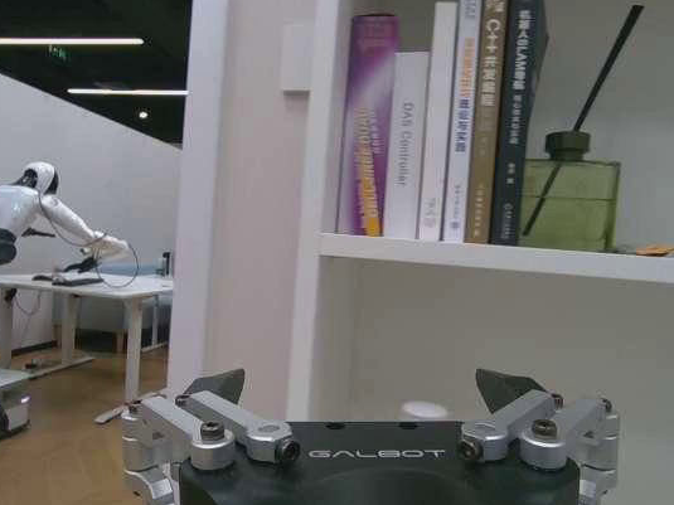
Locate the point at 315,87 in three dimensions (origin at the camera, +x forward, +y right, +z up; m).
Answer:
(0.401, -0.018, 0.133)

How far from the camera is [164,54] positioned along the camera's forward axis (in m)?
6.405

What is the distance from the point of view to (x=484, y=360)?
603mm

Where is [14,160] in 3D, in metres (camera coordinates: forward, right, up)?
(3.723, -2.456, 0.700)

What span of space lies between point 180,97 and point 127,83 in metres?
0.803

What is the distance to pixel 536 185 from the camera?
47.6 cm

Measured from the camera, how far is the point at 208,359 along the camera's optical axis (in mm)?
685

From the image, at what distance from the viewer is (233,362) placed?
26.91 inches

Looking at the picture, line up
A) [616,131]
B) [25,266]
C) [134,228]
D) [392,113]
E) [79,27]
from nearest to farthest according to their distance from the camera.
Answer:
[392,113] < [616,131] < [25,266] < [134,228] < [79,27]

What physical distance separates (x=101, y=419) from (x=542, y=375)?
2.746 meters

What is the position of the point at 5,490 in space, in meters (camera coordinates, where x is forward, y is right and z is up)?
(1.942, -1.338, -0.962)

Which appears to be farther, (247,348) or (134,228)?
(134,228)

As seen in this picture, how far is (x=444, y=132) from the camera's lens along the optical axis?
1.425ft

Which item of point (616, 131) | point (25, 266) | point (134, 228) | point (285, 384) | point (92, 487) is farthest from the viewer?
point (134, 228)

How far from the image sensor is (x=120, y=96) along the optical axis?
6.442m

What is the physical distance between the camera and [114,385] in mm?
3353

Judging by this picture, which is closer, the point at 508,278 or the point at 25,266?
the point at 508,278

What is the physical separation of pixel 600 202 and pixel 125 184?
4.978 meters

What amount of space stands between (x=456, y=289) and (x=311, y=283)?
26.9 centimetres

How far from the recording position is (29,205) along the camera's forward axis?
250.3cm

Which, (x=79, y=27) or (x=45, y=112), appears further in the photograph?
(x=79, y=27)

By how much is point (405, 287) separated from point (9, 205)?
8.262 feet

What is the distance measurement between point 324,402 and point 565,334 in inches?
12.28
